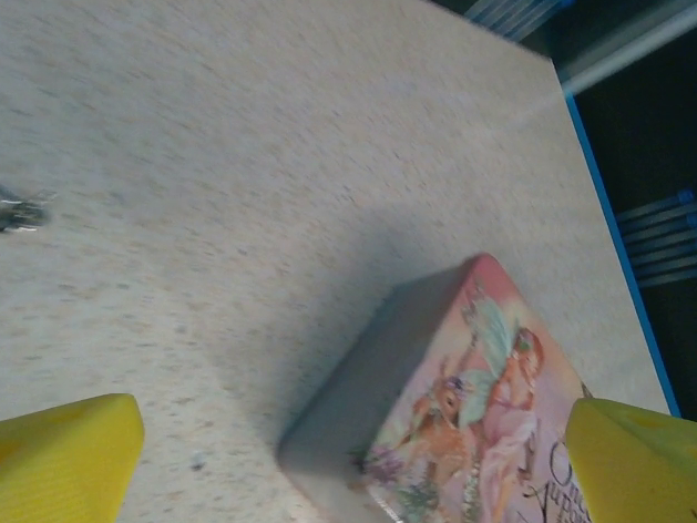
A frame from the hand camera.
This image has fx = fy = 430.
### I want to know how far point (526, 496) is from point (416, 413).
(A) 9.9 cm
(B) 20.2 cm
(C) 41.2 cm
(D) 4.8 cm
(A) 9.9 cm

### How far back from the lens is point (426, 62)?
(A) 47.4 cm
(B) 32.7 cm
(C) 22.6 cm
(A) 47.4 cm

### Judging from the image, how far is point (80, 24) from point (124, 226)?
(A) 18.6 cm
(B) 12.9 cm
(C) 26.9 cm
(B) 12.9 cm

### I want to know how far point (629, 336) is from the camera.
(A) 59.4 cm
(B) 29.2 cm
(A) 59.4 cm

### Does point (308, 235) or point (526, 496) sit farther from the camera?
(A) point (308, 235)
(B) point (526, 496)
(A) point (308, 235)

